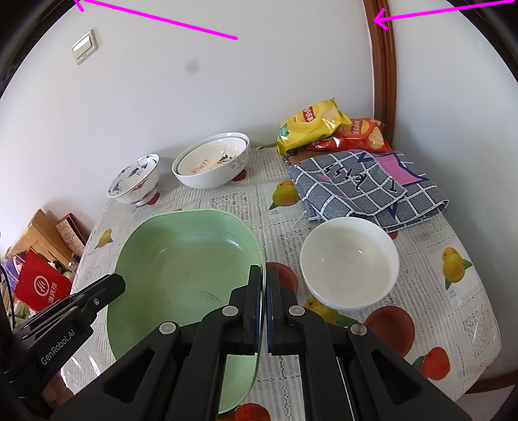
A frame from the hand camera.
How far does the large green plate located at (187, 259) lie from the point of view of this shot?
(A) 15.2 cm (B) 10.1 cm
(A)
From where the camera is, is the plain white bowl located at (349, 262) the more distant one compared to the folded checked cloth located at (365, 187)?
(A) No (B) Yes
(A)
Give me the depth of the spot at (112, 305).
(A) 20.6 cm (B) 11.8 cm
(B)
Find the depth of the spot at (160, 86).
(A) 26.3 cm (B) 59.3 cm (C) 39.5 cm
(C)
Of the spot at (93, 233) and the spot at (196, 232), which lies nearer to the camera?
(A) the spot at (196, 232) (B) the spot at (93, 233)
(A)
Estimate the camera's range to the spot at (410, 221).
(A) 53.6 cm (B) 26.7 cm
(B)
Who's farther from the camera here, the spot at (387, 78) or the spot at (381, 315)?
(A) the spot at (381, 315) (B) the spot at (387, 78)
(B)
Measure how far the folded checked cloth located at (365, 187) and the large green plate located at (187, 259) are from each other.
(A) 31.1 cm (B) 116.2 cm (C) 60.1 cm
(A)
